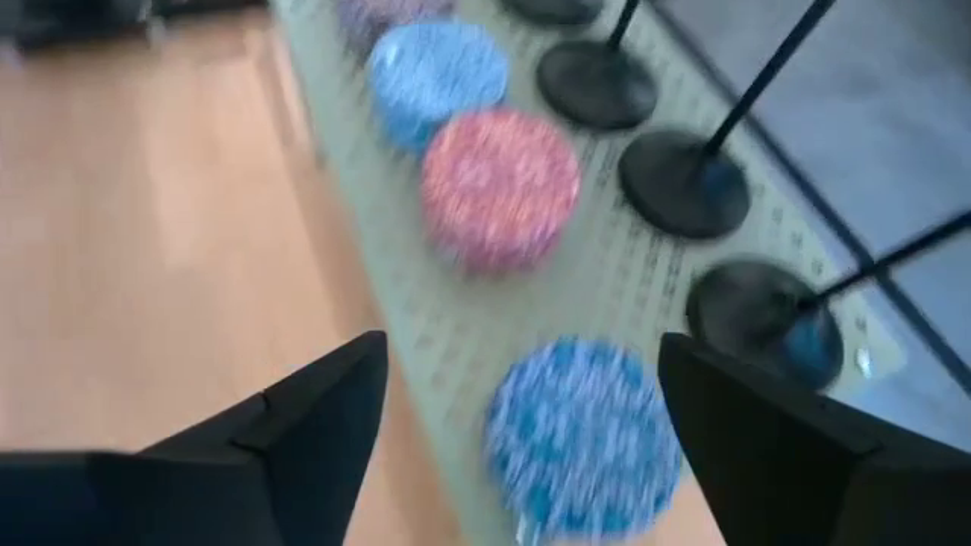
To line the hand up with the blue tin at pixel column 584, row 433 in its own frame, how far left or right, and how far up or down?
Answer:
20 millimeters right / 43 millimeters down
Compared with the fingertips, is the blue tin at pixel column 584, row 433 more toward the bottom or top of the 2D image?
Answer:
bottom
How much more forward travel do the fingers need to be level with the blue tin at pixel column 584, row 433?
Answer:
27 millimeters
